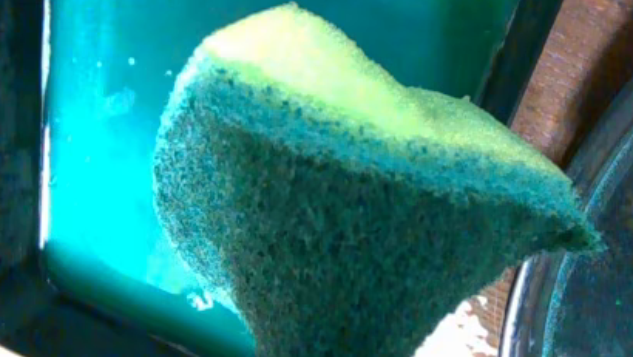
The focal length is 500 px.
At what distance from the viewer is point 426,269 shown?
0.067 metres

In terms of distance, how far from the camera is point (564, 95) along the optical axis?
15.8cm

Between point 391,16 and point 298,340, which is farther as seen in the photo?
point 391,16

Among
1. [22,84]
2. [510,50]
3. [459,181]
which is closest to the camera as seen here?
[459,181]

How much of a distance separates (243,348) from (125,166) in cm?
9.7

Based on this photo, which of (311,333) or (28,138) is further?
(28,138)

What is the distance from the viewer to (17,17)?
0.184m

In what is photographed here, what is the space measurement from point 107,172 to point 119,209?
0.057 ft

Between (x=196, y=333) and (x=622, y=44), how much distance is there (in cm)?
20.4

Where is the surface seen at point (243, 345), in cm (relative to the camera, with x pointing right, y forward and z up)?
(-3.3, 22.8, -7.6)

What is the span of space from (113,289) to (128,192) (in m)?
0.054

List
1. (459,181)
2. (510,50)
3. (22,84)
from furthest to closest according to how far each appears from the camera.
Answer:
(22,84), (510,50), (459,181)

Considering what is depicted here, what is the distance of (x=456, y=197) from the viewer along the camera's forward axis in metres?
0.063

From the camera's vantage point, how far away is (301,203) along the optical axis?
0.210ft

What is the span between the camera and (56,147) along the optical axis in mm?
222

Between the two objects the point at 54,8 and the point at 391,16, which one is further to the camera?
the point at 54,8

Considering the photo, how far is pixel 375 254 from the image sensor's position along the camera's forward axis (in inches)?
2.56

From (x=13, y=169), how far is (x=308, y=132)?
194 mm

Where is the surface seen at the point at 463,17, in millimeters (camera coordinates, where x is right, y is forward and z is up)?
(46, 156, 50)

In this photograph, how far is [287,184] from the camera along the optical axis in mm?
64

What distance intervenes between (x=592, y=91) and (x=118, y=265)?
0.207 meters

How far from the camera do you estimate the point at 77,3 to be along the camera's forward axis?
0.194 meters

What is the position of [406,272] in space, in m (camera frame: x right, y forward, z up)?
(0.012, 0.066, -0.013)
